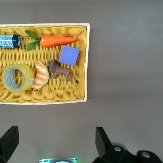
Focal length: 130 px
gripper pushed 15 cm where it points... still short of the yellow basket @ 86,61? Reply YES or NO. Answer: YES
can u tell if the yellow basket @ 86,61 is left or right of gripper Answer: right
